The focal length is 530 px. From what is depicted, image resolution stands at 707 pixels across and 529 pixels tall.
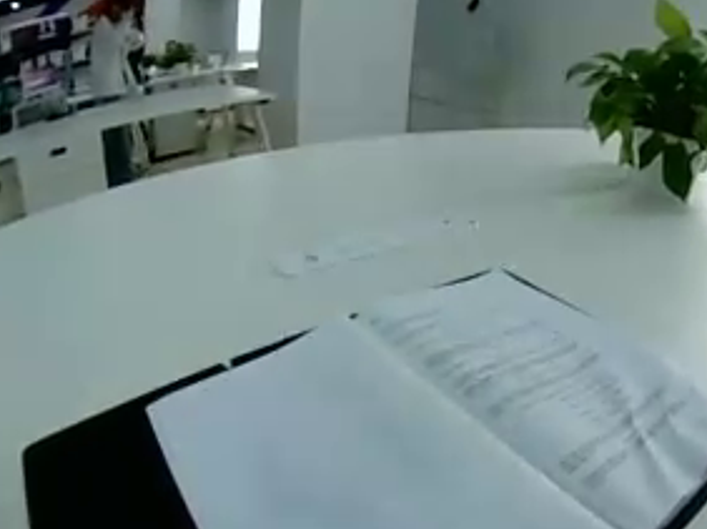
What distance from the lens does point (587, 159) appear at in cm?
113.5

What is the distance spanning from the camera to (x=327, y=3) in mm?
2686

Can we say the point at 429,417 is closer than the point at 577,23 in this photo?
Yes

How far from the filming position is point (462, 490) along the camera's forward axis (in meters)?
0.277

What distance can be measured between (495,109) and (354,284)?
3065mm

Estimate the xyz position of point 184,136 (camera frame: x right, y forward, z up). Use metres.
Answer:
(-1.663, 4.845, 1.272)

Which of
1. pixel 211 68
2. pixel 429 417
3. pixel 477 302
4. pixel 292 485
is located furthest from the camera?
pixel 211 68

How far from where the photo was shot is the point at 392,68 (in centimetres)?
306.3

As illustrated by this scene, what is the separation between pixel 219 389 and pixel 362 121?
2906mm

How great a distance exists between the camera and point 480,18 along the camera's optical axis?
3.172m

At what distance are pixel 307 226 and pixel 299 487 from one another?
443mm

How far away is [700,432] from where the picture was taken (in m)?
0.291

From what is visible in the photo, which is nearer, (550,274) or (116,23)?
(550,274)

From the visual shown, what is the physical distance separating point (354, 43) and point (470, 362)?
2.831 m

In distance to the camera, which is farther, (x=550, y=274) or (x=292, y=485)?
(x=550, y=274)

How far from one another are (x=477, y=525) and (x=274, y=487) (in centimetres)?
12.2

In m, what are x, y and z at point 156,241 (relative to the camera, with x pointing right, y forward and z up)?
(-0.269, 0.688, 0.041)

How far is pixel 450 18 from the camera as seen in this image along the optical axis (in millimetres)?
3370

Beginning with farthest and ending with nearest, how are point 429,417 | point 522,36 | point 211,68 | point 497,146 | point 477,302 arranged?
point 211,68
point 522,36
point 497,146
point 477,302
point 429,417

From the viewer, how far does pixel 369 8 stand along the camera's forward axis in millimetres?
2811

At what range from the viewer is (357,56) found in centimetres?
291.7

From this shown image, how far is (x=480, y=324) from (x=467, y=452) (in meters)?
0.155

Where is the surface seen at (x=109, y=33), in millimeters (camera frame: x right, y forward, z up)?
(-1673, 2989, 1571)
